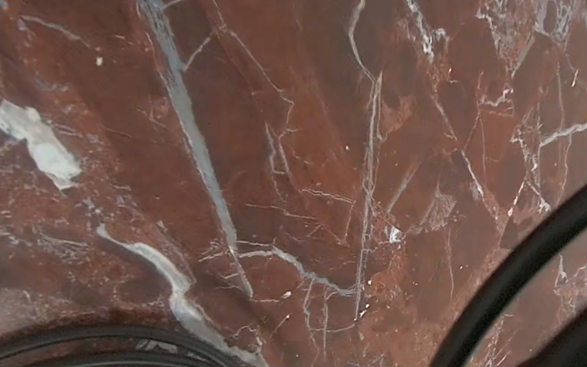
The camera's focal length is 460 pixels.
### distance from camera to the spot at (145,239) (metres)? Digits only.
0.228

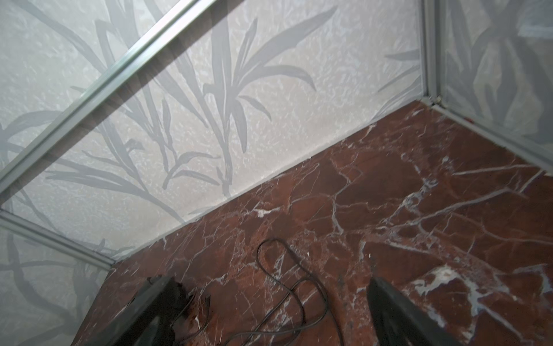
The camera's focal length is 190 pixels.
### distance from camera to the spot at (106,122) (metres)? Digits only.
0.477

